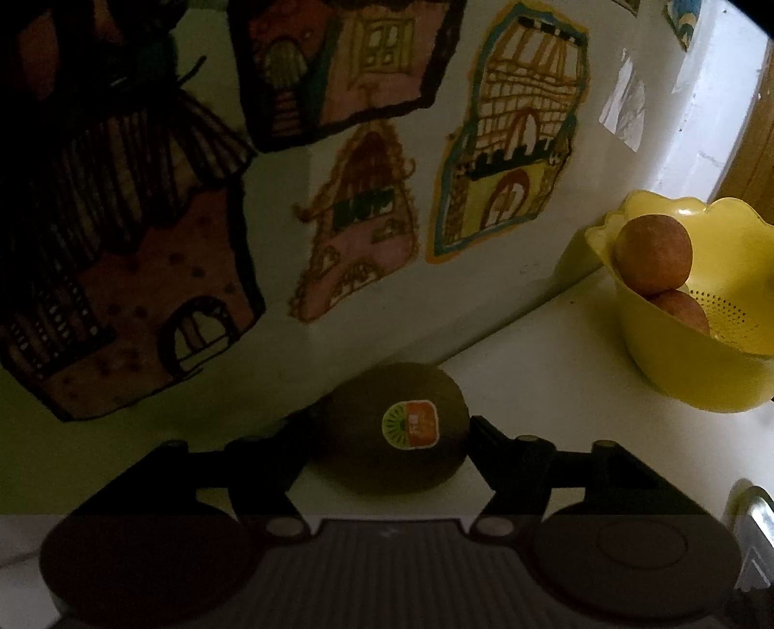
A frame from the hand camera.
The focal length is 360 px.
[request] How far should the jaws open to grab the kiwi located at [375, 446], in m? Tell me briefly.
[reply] The real width of the kiwi located at [375, 446] is roughly 0.059 m.
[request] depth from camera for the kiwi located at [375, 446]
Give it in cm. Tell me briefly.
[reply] From the viewpoint of this photo, the kiwi located at [375, 446] is 12.4 cm away.
